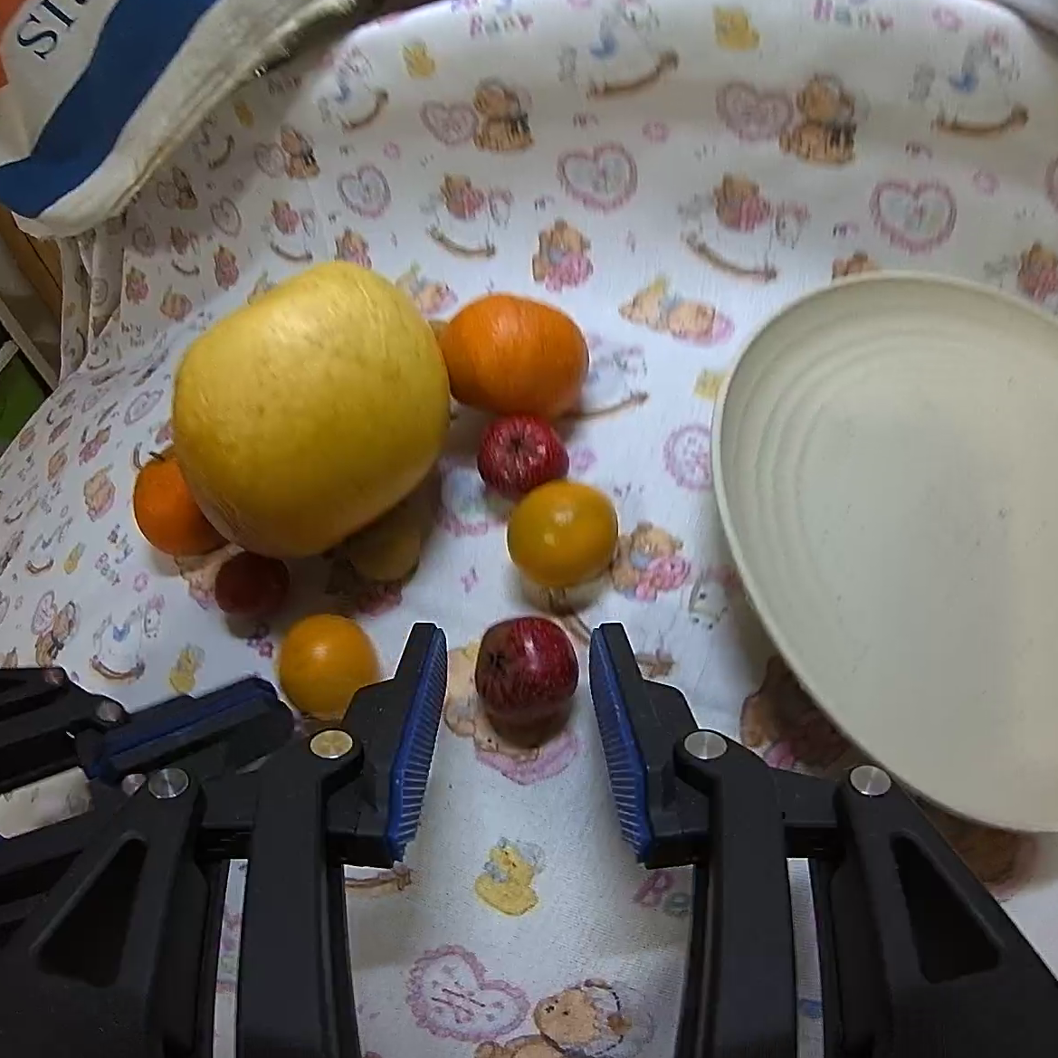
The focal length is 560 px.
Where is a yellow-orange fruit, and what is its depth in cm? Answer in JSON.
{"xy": [562, 533], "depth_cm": 13.9}
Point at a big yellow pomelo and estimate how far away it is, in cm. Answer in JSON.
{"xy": [309, 410], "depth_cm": 12.1}
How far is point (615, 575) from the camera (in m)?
0.152
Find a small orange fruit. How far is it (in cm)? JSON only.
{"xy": [327, 662], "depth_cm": 13.1}
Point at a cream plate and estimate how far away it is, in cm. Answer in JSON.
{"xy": [971, 538], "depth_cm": 12.1}
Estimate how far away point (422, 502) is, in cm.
18.0
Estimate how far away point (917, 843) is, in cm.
4.8
